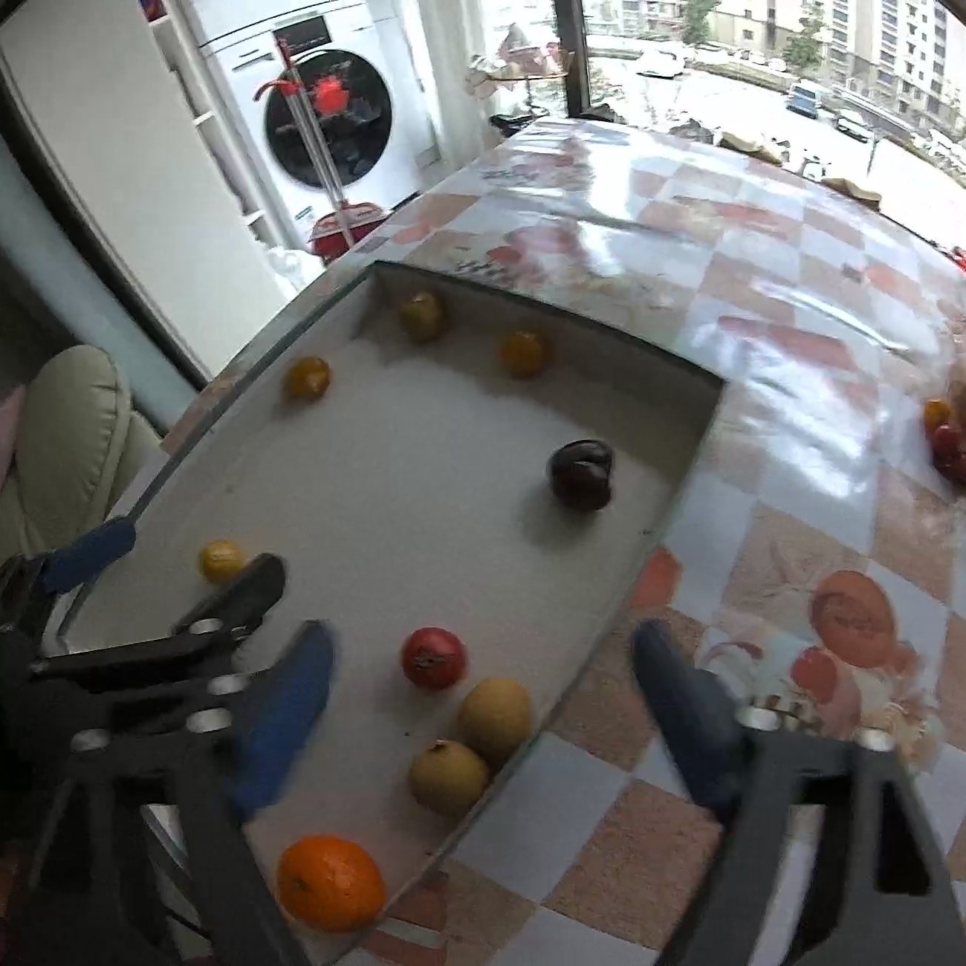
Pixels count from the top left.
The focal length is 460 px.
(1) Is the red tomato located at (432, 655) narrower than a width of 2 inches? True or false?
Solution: true
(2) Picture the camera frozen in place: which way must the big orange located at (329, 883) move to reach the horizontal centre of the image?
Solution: right
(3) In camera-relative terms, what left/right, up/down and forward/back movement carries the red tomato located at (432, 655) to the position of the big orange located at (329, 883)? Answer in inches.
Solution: 1.3 inches left, 2.8 inches down, 1.7 inches back
